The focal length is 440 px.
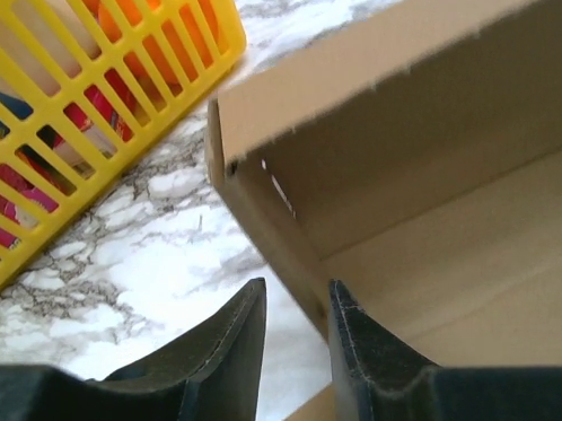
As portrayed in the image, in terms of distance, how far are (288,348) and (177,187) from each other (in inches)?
5.16

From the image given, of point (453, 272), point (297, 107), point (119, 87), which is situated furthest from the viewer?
point (119, 87)

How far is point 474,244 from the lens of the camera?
172mm

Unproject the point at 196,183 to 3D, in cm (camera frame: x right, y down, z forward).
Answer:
(-4.9, -1.6, 26.7)

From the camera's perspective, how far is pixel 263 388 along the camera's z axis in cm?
17.7

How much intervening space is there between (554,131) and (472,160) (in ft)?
0.116

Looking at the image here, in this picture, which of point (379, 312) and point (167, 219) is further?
point (167, 219)

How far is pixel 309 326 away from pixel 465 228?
0.252ft

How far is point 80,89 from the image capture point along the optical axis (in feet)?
0.814

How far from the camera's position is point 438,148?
0.542 ft

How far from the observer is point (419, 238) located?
7.19 inches

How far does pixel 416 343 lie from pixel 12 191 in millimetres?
222

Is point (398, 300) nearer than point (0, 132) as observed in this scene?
Yes

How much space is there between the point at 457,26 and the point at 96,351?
21.1 centimetres

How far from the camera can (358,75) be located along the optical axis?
11.4 cm

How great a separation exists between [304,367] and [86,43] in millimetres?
199

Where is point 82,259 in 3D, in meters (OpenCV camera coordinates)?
(-0.116, 0.029, 0.268)

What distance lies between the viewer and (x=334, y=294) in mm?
125

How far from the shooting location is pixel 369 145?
0.519ft

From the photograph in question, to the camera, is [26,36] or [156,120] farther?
[156,120]

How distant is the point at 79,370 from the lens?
8.65 inches

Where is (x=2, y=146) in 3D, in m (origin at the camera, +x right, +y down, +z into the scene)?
(-0.140, -0.032, 0.235)

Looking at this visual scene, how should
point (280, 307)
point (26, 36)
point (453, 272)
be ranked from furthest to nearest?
point (26, 36), point (280, 307), point (453, 272)
